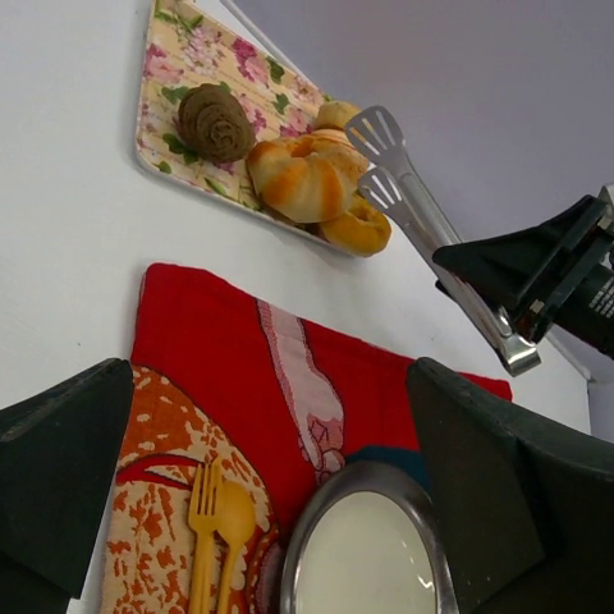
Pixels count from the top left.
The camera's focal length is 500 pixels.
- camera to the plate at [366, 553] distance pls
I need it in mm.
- 432mm
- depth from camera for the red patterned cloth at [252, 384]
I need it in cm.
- 41.6cm
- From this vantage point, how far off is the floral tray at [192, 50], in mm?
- 498mm
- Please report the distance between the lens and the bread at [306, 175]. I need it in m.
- 0.459m
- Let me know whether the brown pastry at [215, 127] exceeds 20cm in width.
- No
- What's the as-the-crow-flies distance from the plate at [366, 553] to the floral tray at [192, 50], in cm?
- 50.4cm
